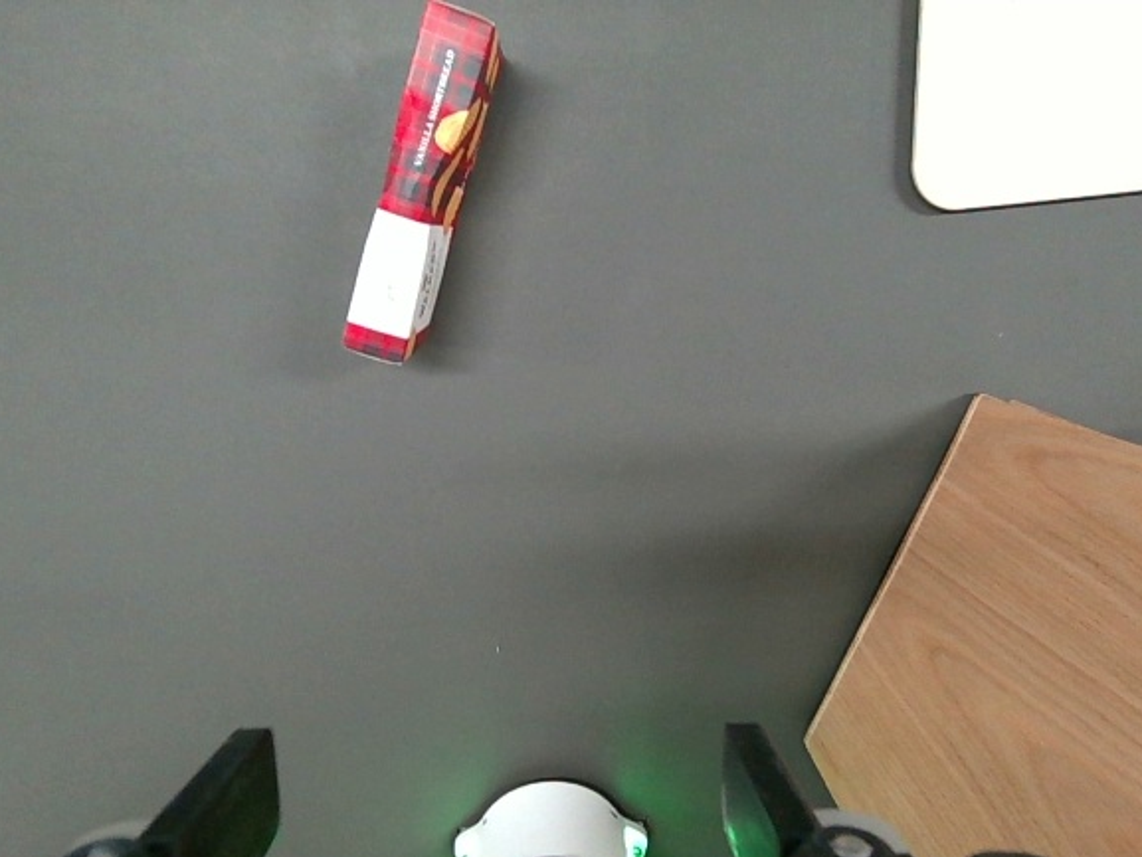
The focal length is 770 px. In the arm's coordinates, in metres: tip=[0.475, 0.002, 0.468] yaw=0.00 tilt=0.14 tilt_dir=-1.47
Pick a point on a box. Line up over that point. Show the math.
Box: pixel (456, 64)
Where the gripper would land: (523, 374)
Error right in the picture ≈ -0.034 m
Error up in the picture ≈ 0.200 m
Picture right, in the arm's axes = (cos(yaw), sin(yaw)) = (cos(0.00), sin(0.00)) = (1.000, 0.000)
Picture up, in the arm's axes = (-sin(yaw), cos(yaw)) = (0.000, 1.000)
Move = error right × picture right + error up × picture up = -0.034 × (1.000, 0.000) + 0.200 × (0.000, 1.000) = (-0.034, 0.200) m
Target = tip + move = (0.475, 0.002) + (-0.034, 0.200) = (0.441, 0.202) m
Length of the move = √((-0.034)² + 0.200²) = 0.203 m
Lined up before the move (within 0.02 m)? 0.203 ≥ 0.02, so no
